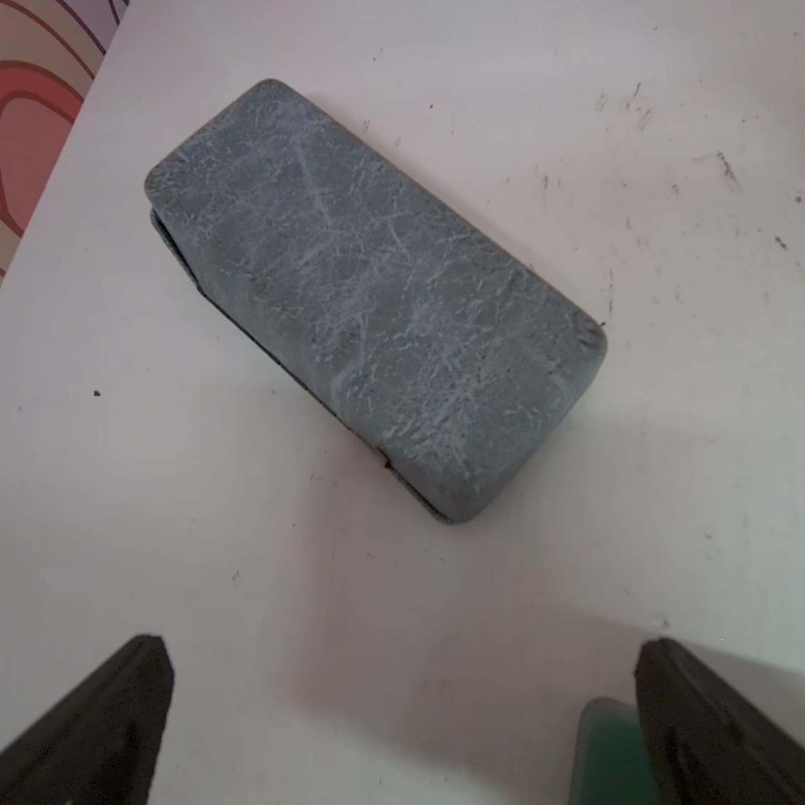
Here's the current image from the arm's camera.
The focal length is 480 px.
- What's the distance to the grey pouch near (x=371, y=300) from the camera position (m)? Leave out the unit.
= 0.142
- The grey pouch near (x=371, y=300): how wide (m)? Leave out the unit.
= 0.070
